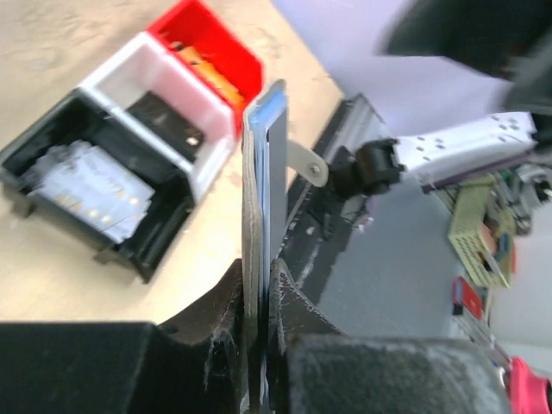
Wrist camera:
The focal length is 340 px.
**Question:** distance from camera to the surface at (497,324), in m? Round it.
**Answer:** 2.68

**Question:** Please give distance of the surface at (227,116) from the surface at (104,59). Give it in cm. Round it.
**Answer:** 18

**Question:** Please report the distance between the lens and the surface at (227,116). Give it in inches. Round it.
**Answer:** 18

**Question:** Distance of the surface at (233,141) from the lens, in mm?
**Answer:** 493

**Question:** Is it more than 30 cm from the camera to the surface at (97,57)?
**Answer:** yep

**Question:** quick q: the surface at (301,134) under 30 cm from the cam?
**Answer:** nope

